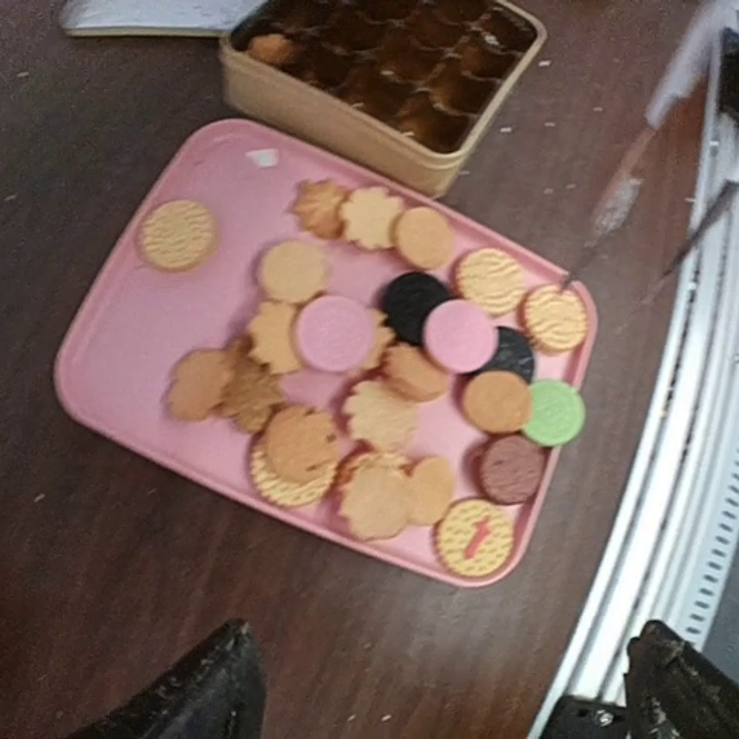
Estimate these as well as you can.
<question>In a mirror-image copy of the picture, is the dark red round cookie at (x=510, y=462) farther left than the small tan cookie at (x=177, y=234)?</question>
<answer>yes</answer>
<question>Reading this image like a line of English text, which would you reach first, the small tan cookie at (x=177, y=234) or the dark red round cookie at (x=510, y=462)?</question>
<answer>the small tan cookie</answer>
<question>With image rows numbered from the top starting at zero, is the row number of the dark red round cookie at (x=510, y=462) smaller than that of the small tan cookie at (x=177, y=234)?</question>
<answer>no</answer>
